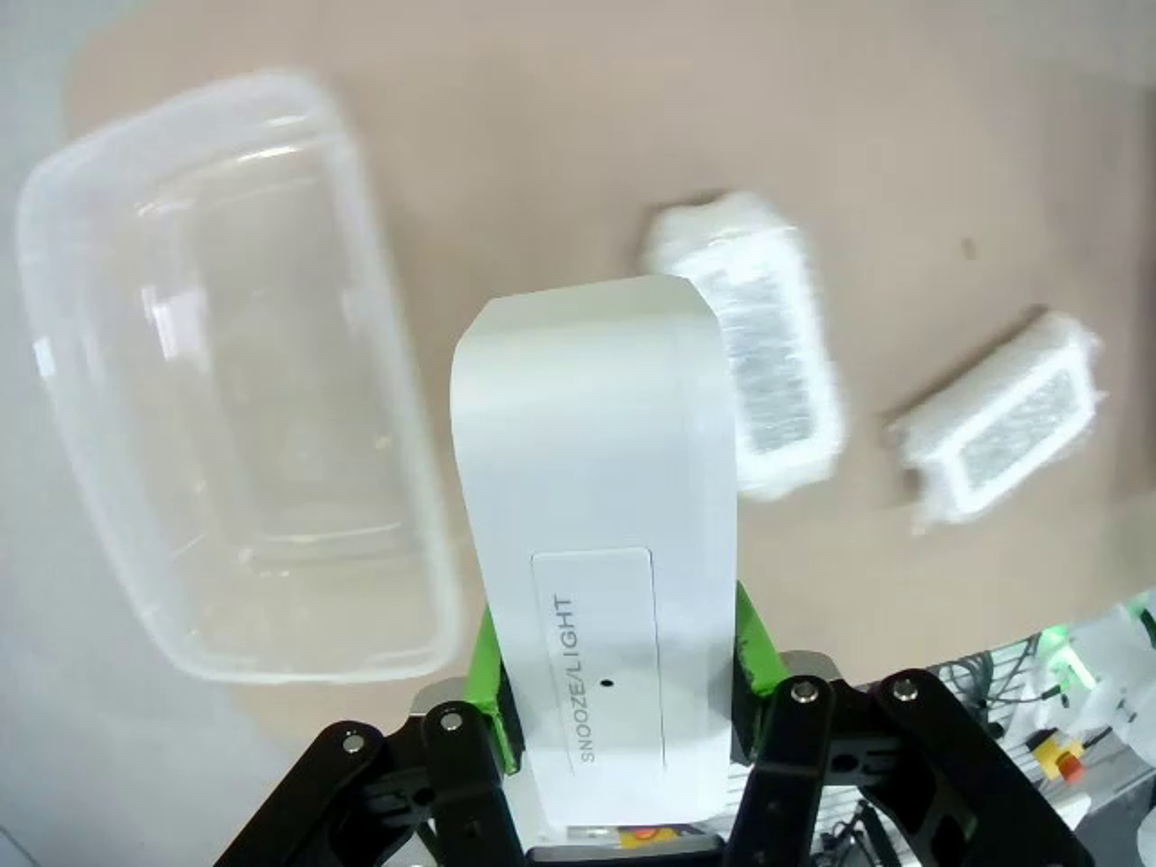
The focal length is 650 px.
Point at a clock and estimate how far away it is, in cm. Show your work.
Location: (596, 524)
Edges: (479, 563), (735, 544)
Size in pixels = sqrt((735 - 479)^2 + (563 - 544)^2) = 257 px
Physical size ≈ 4.4 cm
Distance = focal length * physical size / size in pixels = 650 * 4.4 / 257 = 11.1 cm
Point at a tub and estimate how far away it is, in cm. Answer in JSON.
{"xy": [73, 418], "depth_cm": 28.9}
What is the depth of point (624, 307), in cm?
10.9
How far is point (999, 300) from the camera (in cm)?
38.5
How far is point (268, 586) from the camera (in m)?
0.44
